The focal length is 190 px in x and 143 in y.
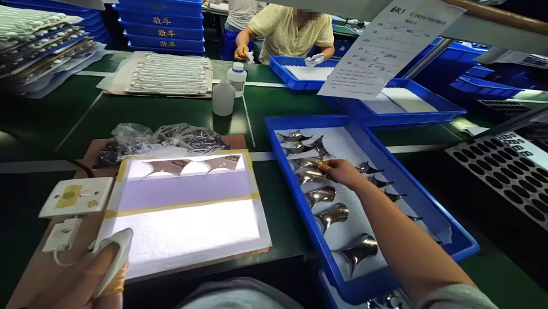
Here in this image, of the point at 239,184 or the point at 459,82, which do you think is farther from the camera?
the point at 459,82

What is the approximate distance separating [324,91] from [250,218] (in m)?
0.384

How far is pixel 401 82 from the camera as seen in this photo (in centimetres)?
102.0

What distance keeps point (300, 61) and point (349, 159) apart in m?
0.918

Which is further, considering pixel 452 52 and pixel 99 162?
pixel 452 52

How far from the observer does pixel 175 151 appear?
17.70 inches

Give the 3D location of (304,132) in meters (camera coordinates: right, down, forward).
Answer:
(0.109, -0.105, 0.651)

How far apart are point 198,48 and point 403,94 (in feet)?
3.688

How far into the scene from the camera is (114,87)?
62.5 centimetres

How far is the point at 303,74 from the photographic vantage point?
3.415ft

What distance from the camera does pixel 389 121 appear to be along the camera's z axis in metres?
0.751

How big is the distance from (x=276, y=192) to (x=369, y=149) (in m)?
0.380

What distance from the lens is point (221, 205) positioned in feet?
1.399

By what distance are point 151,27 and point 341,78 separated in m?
1.031

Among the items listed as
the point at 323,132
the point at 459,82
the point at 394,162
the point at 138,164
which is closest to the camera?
the point at 138,164

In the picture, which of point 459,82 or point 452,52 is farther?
point 459,82

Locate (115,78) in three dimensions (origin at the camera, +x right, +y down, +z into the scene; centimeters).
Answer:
(-61.2, -38.8, 65.3)

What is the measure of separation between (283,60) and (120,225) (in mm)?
1164

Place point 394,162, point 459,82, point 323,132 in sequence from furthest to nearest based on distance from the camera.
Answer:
point 459,82 > point 323,132 > point 394,162

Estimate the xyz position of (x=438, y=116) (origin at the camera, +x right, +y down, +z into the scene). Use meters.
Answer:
(0.735, -0.227, 0.840)

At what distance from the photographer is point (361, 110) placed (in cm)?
68.6

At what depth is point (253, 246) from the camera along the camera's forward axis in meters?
0.397

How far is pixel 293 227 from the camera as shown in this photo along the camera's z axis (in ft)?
1.566
